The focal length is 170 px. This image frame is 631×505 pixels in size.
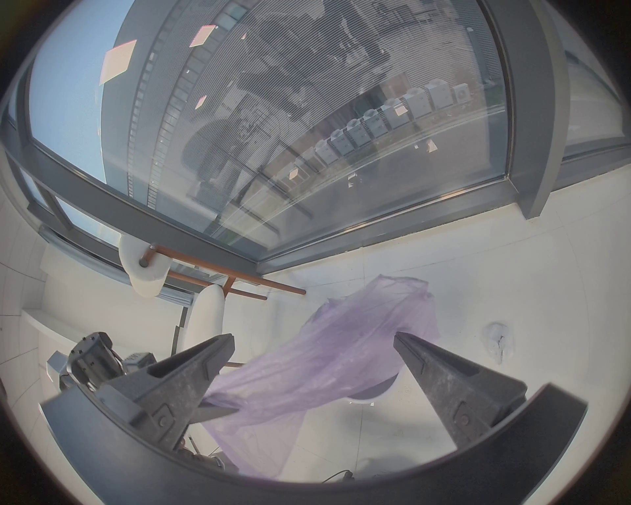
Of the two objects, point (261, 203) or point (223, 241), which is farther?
point (223, 241)

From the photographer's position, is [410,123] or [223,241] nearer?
[410,123]

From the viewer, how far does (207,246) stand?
897 millimetres

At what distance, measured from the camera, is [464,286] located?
1.388 feet

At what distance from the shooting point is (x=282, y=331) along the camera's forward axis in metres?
0.859

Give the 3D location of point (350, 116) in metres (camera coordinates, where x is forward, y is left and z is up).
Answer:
(0.343, -0.089, 0.333)

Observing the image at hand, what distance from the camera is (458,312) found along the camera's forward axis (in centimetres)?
40.8

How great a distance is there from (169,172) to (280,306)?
0.844m

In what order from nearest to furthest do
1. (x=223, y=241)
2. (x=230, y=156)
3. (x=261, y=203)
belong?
(x=230, y=156) → (x=261, y=203) → (x=223, y=241)

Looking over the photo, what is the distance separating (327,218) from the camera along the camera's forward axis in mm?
716

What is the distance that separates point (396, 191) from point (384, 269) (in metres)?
0.290

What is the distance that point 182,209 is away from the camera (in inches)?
27.27

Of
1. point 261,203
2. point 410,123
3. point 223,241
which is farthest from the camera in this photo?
point 223,241

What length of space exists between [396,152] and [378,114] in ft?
0.401

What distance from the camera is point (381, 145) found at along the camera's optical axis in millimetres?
397

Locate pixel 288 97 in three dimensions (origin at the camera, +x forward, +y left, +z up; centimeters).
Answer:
(31.4, 6.2, 36.8)

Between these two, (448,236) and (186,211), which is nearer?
(448,236)

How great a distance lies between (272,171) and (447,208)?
1.986 ft

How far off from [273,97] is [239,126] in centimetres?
12.8

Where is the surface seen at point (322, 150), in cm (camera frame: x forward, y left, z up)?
(43.6, -2.2, 29.2)

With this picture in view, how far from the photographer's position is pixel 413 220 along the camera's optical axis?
0.558 metres

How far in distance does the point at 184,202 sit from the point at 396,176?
0.876 metres

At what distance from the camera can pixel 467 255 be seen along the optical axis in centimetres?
44.1
